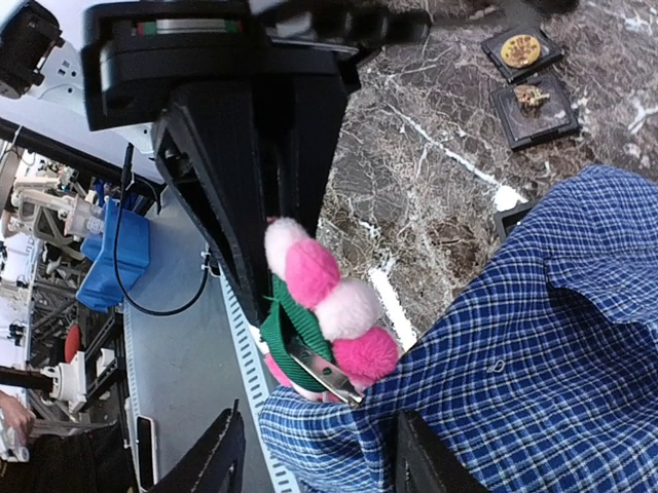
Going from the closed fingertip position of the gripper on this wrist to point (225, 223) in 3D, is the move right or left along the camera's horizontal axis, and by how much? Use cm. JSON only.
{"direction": "left", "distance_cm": 2.7}

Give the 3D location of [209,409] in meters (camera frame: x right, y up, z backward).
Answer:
(-0.156, -0.229, -0.445)

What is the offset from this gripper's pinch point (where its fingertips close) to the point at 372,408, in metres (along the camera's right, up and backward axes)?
(0.014, 0.008, 0.006)

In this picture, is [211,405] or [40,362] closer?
[211,405]

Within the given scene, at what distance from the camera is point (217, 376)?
17.75 inches

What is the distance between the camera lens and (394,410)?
9.3 centimetres

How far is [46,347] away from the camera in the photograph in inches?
106.50

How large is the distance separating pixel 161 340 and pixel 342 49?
0.600 m

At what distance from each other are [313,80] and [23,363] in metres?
3.660

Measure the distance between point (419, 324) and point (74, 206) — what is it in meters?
0.700

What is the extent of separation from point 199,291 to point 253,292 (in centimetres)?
44.1

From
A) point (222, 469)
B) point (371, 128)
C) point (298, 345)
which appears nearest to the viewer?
point (222, 469)

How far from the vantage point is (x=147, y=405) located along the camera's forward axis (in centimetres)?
55.9

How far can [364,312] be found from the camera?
0.086 metres

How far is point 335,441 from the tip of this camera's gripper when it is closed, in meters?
0.007

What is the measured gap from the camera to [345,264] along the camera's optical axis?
1.215ft

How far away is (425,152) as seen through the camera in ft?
1.122

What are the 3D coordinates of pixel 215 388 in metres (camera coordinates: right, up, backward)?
(-0.144, -0.196, -0.447)

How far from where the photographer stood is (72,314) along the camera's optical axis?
2855mm

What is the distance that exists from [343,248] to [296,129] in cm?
28.3

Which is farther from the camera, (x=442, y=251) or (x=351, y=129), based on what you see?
(x=351, y=129)

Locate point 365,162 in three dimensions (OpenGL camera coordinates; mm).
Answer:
(52, 95, -390)

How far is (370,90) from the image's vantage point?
41.7cm

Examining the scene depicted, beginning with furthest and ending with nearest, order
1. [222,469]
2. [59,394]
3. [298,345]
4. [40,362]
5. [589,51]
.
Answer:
[40,362] > [59,394] > [589,51] > [298,345] > [222,469]

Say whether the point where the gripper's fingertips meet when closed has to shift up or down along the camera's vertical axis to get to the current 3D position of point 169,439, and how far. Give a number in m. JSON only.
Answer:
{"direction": "down", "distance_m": 0.269}

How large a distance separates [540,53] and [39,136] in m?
0.821

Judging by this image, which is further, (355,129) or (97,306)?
(97,306)
